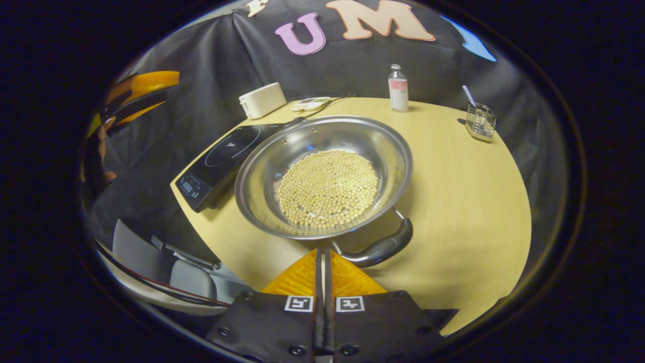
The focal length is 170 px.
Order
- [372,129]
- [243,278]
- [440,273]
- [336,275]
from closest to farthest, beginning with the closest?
[336,275] → [440,273] → [243,278] → [372,129]

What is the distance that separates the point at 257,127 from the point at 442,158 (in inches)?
20.35

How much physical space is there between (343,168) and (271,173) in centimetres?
13.9

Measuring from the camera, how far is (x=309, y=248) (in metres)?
0.22

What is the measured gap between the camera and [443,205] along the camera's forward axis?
0.21 metres

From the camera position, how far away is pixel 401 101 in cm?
41.9

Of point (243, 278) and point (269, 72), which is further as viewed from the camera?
point (269, 72)

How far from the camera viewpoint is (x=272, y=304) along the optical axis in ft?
0.19

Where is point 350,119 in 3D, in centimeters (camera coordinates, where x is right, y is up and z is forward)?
(5.5, 15.3, 30.0)

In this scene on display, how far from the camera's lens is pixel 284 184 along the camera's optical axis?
29.9 cm

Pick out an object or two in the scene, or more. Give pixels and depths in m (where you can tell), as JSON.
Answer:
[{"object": "chair", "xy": [166, 267]}, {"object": "steel pot", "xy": [391, 150], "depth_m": 0.246}, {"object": "black induction cooktop", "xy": [221, 156], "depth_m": 0.383}]

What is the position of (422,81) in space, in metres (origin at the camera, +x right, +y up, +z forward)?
(0.396, 0.472, 0.424)

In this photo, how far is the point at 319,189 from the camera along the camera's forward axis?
27.7 centimetres

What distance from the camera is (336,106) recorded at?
23.67 inches

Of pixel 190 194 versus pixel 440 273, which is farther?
pixel 190 194

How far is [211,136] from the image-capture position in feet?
2.38

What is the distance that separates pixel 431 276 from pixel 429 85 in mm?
711

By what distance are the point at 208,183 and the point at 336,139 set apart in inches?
12.14
